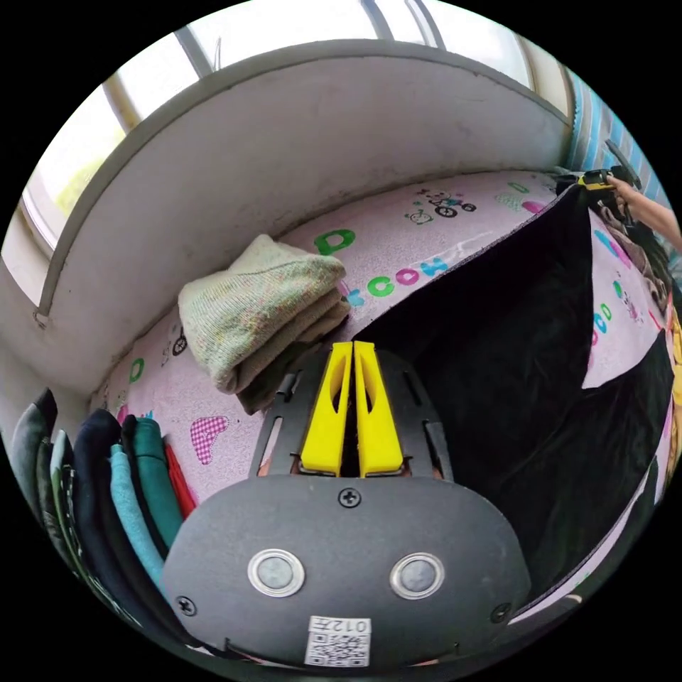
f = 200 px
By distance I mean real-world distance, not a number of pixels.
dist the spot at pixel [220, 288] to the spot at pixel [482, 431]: 14.4 inches
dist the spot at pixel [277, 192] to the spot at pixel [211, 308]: 14.8 inches
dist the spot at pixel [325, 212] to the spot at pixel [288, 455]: 22.8 inches
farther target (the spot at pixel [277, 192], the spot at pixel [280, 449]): the spot at pixel [277, 192]
